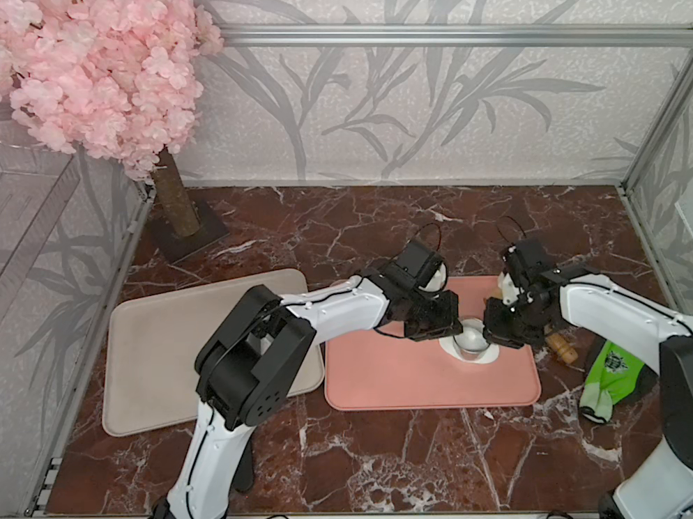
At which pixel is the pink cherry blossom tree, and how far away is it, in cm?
(100, 44), 70.0 cm
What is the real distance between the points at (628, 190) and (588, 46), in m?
0.416
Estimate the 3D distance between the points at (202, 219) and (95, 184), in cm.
22.8
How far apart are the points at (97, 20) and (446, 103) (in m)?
0.687
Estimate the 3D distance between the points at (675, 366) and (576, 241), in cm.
67.9
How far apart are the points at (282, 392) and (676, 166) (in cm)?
99.0
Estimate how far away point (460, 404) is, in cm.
90.1
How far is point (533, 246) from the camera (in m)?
0.777
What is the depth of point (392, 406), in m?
0.891
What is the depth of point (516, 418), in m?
0.878
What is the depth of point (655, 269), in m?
1.107
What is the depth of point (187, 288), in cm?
104.8
